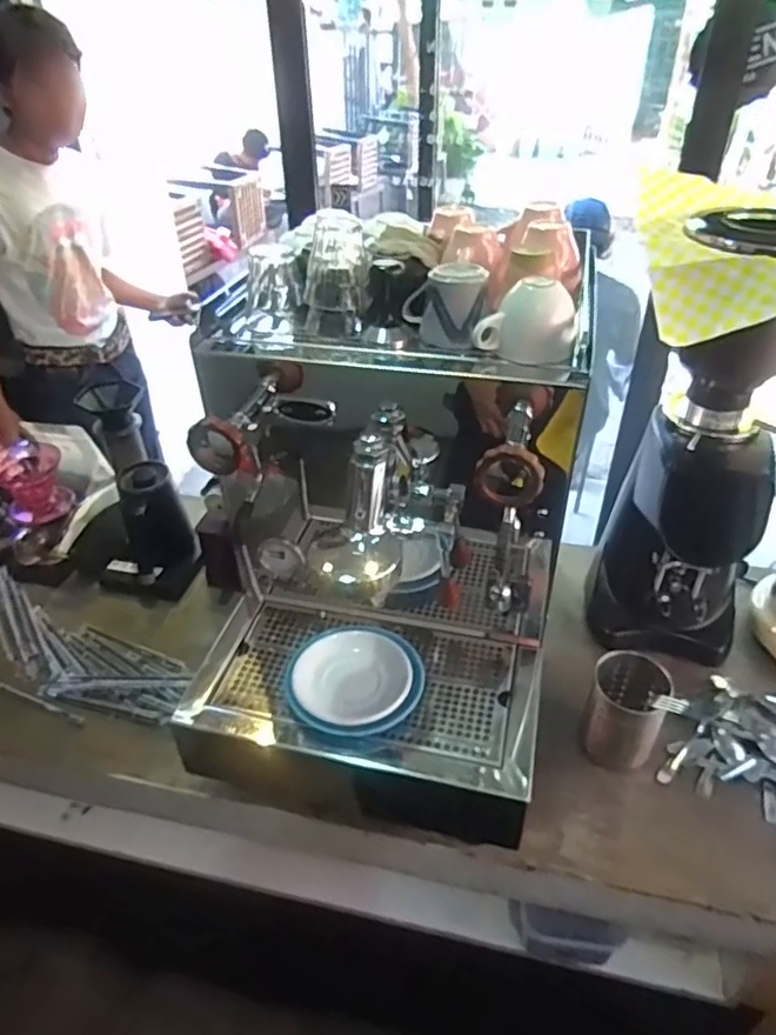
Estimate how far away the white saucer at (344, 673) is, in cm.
75.6
